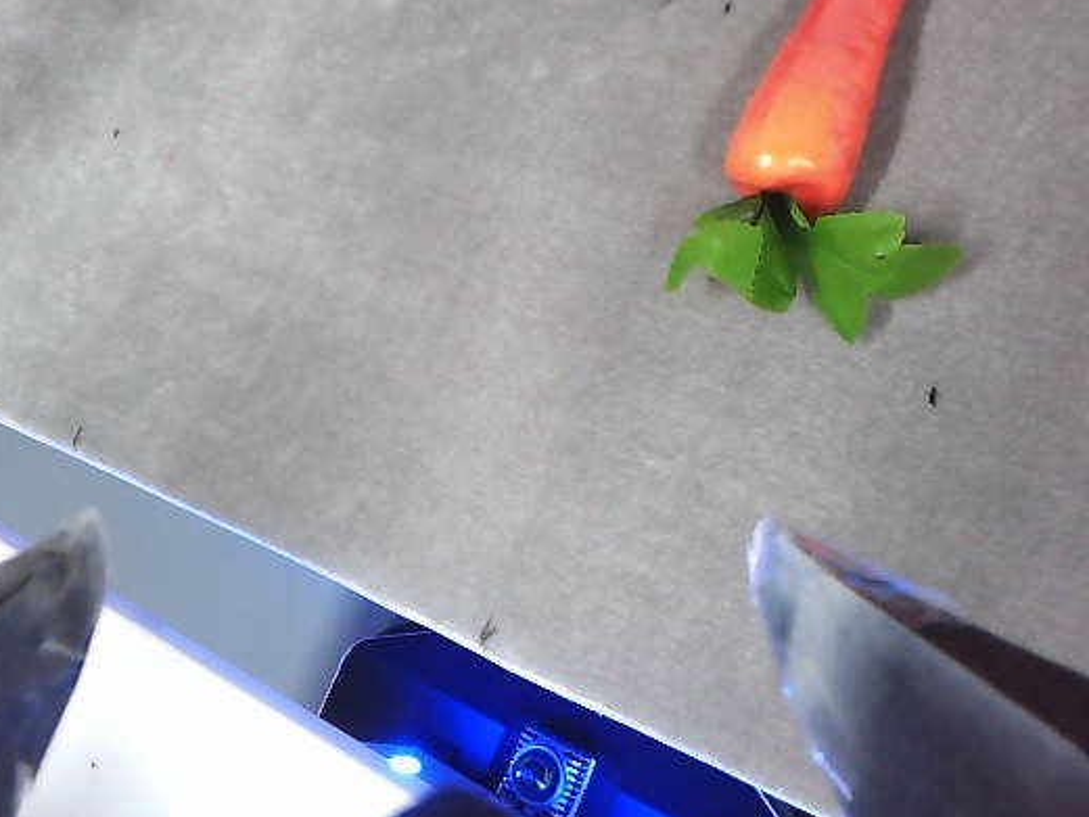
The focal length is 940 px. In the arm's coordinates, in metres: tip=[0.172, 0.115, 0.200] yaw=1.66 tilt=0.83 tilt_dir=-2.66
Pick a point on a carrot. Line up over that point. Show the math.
Carrot: pixel (799, 138)
Spot straight below the gripper: (669, 661)
Offset right in the picture ≈ 0.061 m
Offset up in the picture ≈ 0.152 m
Picture right, in the arm's axes = (cos(yaw), sin(yaw)) = (cos(1.66), sin(1.66)) = (-0.089, 0.996)
Picture up, in the arm's axes = (-sin(yaw), cos(yaw)) = (-0.996, -0.089)
Move = offset right * picture right + offset up * picture up = 0.061 * (-0.089, 0.996) + 0.152 * (-0.996, -0.089) = (-0.157, 0.047) m
Goal = tip + move = (0.172, 0.115) + (-0.157, 0.047) = (0.015, 0.162) m
Distance to move = sqrt((-0.157)^2 + 0.047^2) = 0.164 m
Lined up before the move (within 0.02 m)? 0.164 >= 0.02, so no
